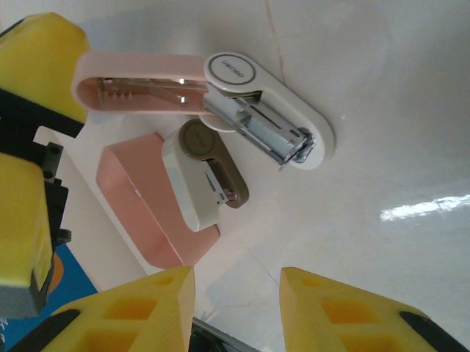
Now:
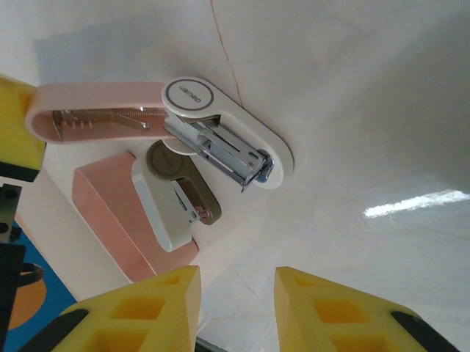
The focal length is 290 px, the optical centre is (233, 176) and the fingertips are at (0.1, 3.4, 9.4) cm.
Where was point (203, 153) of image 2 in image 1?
[241, 130]
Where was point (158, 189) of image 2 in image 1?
[189, 168]
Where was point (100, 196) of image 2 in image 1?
[128, 174]
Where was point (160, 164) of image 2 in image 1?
[192, 143]
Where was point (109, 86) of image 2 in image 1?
[151, 56]
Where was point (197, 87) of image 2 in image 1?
[239, 63]
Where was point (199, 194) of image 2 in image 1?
[228, 176]
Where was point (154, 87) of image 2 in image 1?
[196, 61]
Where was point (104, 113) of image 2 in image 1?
[145, 85]
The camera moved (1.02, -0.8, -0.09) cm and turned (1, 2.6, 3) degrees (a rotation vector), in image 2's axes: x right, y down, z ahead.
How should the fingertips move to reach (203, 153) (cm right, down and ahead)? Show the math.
In image 1: (241, 130)
Lens distortion: small
Without the rotation = (241, 130) rotated by (-1, -2.6, -3) degrees = (226, 135)
Parallax in x = 226 - 203 = 23 px
Pixels from centre = 226 - 233 = -7 px
Depth = (focal length * move right - pixels from centre * move ahead) / parallax = (290 * 1.02 - (-7) * (-0.09)) / 23 = (295.8 - 0.63) / 23 = 295.17 / 23 = 12.8 cm
Right of the camera = (x - centre x) * depth / focal length = (203 - 233) * 12.8 / 290 = -1.3 cm
Down from the camera = (y - centre y) * depth / focal length = (153 - 176) * 12.8 / 290 = -1.0 cm
From the fingertips = (right, down, depth) - fingertips = (-1.3, -1.0, 12.8) - (0.1, 3.4, 9.4) = (-1.4, -4.4, 3.4) cm
Between the fingers? no
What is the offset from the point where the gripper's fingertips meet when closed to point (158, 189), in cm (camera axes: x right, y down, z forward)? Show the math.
In image 1: (189, 168)
Lens distortion: small
Without the rotation = (189, 168) rotated by (-1, -2.6, -3) degrees = (175, 176)
Parallax in x = 175 - 158 = 17 px
Pixels from centre = 175 - 233 = -58 px
Depth = (focal length * move right - pixels from centre * move ahead) / parallax = (290 * 1.02 - (-58) * (-0.09)) / 17 = (295.8 - 5.22) / 17 = 290.58 / 17 = 17.1 cm
Right of the camera = (x - centre x) * depth / focal length = (158 - 233) * 17.1 / 290 = -4.4 cm
Down from the camera = (y - centre y) * depth / focal length = (189 - 176) * 17.1 / 290 = 0.8 cm
From the fingertips = (right, down, depth) - fingertips = (-4.4, 0.8, 17.1) - (0.1, 3.4, 9.4) = (-4.5, -2.6, 7.7) cm
Between the fingers? no
